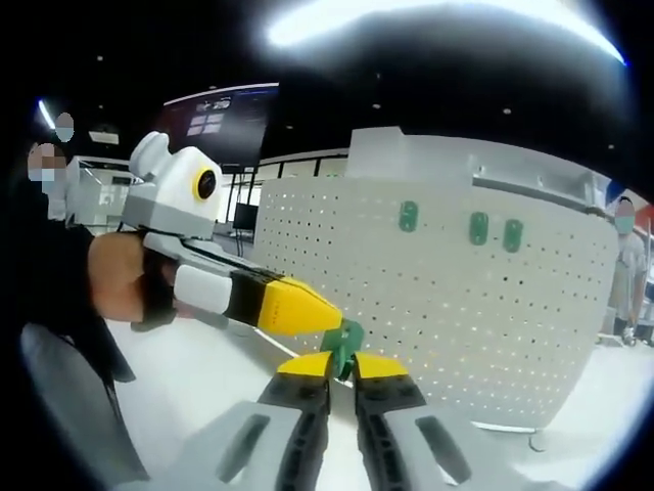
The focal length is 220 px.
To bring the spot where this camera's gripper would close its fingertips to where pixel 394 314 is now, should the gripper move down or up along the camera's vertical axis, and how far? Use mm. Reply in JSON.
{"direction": "down", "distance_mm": 41}

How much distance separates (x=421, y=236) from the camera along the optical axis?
28.8 centimetres

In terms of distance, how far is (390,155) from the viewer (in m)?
2.707

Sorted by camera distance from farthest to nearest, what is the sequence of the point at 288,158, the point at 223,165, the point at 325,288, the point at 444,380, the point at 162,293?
1. the point at 288,158
2. the point at 223,165
3. the point at 325,288
4. the point at 444,380
5. the point at 162,293

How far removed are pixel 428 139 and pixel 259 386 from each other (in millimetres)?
3145

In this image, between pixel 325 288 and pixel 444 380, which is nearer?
pixel 444 380

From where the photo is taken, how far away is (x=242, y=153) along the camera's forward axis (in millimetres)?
587

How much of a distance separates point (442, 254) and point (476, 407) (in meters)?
0.265

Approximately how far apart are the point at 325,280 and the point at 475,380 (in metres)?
0.305

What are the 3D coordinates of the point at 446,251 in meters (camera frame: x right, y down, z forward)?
(0.145, 0.000, 0.270)

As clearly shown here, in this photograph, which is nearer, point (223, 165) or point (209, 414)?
point (209, 414)

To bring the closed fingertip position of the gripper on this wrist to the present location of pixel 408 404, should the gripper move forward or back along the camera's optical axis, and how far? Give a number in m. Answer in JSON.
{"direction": "back", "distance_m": 0.066}

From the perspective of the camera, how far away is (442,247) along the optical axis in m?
0.272

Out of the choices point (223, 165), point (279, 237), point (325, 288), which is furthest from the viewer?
point (223, 165)

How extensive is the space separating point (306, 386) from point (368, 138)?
3.287 metres

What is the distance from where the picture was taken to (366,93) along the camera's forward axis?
2.150 metres

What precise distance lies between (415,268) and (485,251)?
4.12 inches

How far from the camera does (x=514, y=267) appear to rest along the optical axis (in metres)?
0.216

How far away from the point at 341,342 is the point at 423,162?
2.958m

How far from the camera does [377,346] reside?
1.057ft

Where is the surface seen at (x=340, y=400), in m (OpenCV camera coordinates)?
(0.002, 0.256, 0.306)

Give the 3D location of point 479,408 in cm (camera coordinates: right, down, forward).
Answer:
(22.7, 25.5, 22.1)

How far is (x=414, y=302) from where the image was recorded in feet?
0.962

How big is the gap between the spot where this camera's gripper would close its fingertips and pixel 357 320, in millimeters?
222

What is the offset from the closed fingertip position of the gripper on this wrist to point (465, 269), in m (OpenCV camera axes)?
(0.158, -0.030, 0.127)

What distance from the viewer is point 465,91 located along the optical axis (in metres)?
1.559
